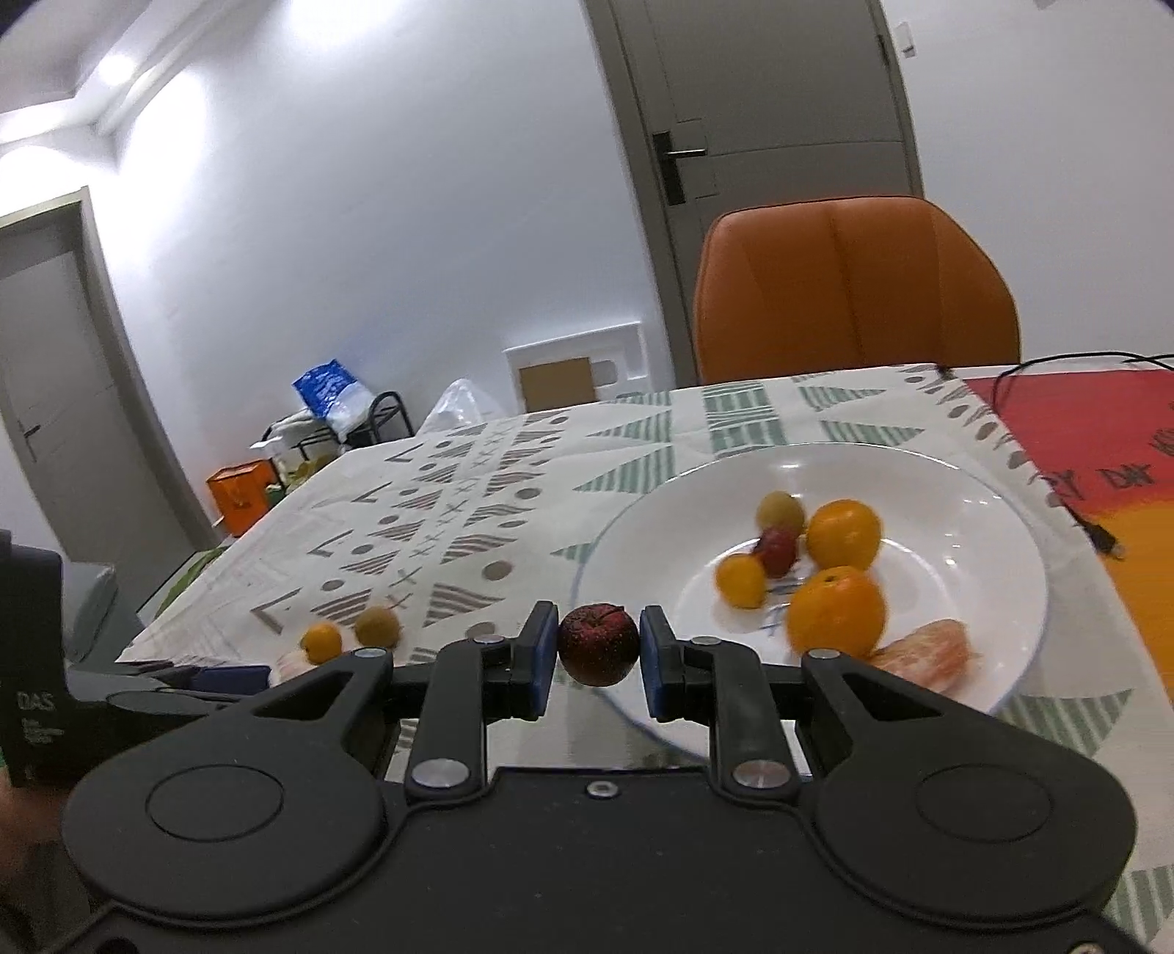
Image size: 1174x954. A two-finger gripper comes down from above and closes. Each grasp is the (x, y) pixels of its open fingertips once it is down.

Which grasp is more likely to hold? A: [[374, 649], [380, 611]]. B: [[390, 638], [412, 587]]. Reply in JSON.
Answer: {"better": "A", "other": "slips"}

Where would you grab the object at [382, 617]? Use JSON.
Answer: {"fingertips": [[359, 666], [395, 597]]}

